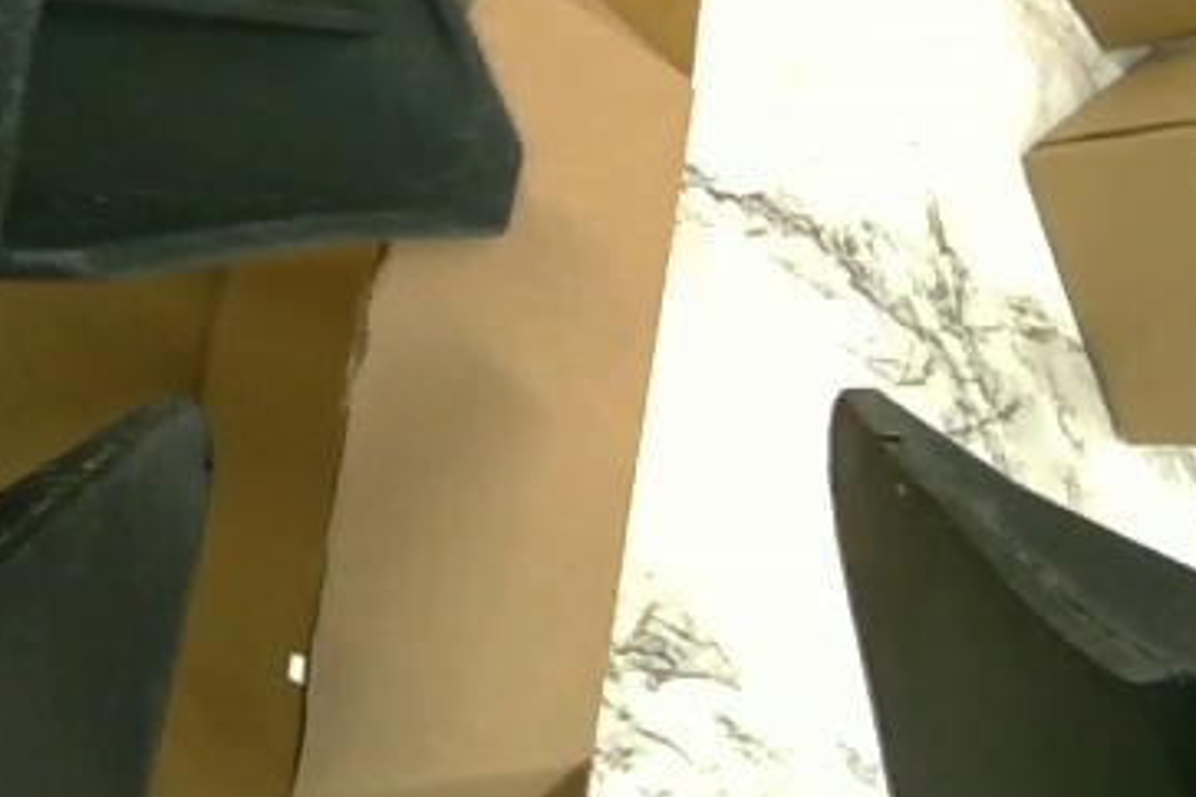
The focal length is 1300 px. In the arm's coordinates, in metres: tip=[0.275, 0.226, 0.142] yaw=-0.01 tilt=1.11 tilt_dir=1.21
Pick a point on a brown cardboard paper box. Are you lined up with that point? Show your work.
Brown cardboard paper box: pixel (429, 410)
Going straight down, the gripper lands at: (447, 425)
Error right in the image ≈ -0.002 m
Error up in the image ≈ 0.002 m
Image right, in the arm's axes = (cos(yaw), sin(yaw)) = (cos(-0.01), sin(-0.01)) = (1.000, -0.010)
Image up, in the arm's axes = (-sin(yaw), cos(yaw)) = (0.010, 1.000)
Move = error right × image right + error up × image up = -0.002 × (1.000, -0.010) + 0.002 × (0.010, 1.000) = (-0.002, 0.002) m
New position = tip + move = (0.275, 0.226) + (-0.002, 0.002) = (0.273, 0.228) m
Distance to move = √((-0.002)² + 0.002²) = 0.003 m
Lined up (within 0.02 m)? 0.003 < 0.02, so yes
